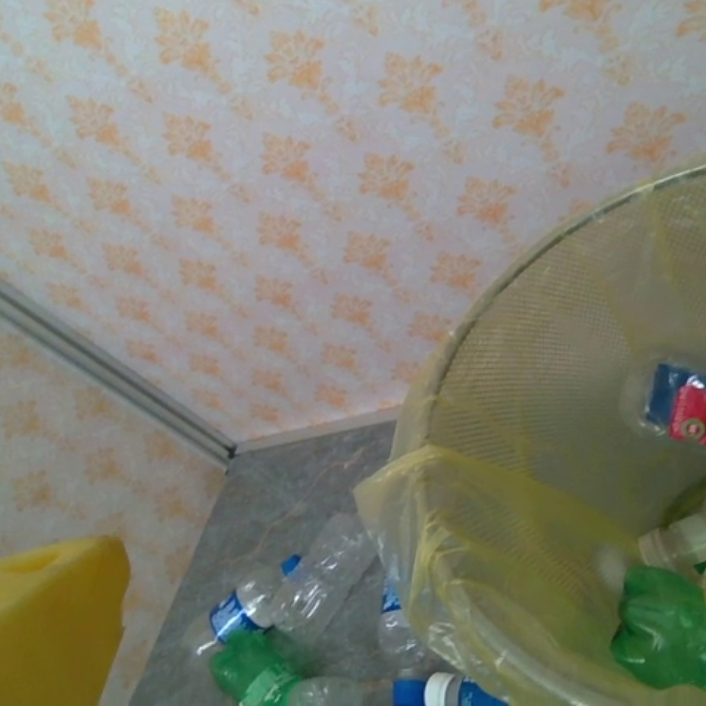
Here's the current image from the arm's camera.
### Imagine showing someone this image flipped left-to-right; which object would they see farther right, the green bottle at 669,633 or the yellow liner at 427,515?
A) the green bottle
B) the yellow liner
B

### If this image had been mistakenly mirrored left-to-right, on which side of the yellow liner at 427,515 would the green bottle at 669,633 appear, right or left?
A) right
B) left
B

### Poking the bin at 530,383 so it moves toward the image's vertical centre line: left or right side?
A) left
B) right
B

